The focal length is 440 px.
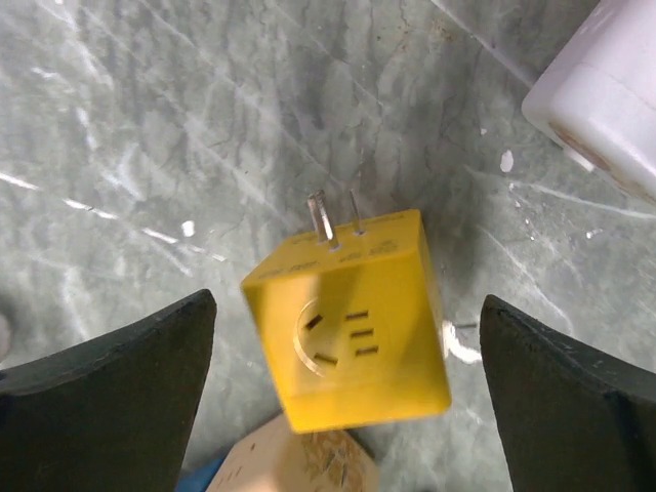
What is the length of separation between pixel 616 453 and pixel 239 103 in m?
0.174

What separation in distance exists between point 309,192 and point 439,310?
0.074 meters

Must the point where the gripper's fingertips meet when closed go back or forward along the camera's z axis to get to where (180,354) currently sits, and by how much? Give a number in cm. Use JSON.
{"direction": "back", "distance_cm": 2.7}

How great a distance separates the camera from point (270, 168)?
0.633 ft

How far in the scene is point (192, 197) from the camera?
0.205 meters

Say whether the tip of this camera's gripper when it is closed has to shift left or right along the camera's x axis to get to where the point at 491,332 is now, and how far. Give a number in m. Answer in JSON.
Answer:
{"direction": "right", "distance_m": 0.042}

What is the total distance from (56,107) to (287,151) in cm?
10.6

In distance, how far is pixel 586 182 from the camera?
167 mm

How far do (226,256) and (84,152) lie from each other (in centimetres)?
7.9

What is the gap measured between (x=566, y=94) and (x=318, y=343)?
0.343 ft

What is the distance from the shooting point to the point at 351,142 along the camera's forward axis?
0.598 feet

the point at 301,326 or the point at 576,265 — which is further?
the point at 576,265

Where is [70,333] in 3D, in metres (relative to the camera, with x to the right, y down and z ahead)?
(-0.135, 0.046, 0.242)

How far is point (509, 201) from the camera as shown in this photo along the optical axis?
175 mm

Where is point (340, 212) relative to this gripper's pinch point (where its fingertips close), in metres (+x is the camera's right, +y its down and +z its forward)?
(-0.001, -0.033, 0.043)

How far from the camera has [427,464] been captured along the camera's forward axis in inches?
8.74

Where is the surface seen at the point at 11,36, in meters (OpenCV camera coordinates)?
(-0.134, -0.089, 0.200)

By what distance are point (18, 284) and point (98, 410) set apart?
7.51 inches

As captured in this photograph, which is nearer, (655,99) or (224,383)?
(655,99)

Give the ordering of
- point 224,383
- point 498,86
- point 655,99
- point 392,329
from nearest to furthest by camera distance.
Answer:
point 655,99, point 392,329, point 498,86, point 224,383

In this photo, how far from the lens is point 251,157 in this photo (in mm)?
193

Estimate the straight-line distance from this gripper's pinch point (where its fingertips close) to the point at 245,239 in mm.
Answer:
74

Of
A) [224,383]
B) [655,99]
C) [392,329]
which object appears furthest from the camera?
[224,383]

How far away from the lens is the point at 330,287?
139mm

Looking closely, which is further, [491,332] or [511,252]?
[511,252]

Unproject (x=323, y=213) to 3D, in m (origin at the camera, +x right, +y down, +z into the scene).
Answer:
(-0.002, -0.013, 0.180)

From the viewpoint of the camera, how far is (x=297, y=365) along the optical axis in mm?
149
